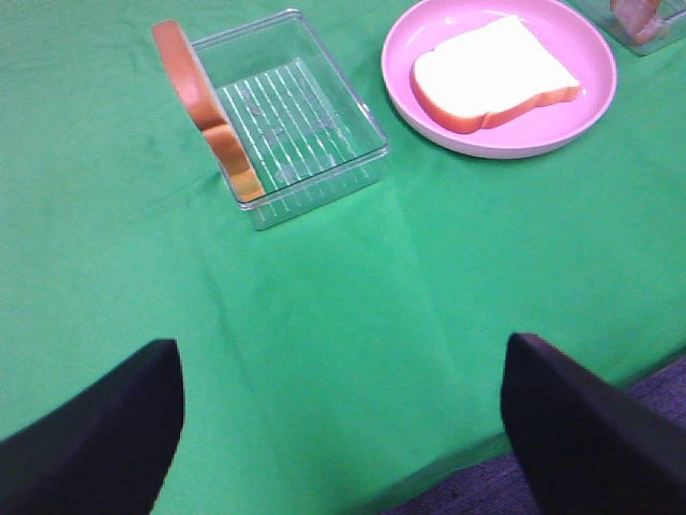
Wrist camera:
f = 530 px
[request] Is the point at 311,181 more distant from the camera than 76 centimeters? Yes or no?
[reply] no
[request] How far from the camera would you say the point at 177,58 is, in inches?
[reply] 14.2 inches
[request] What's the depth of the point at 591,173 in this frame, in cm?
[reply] 46.0 centimeters
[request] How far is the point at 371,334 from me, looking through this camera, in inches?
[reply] 15.6 inches
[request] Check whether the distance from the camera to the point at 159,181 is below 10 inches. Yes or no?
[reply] no
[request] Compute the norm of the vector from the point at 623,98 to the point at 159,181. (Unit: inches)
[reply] 17.2 inches
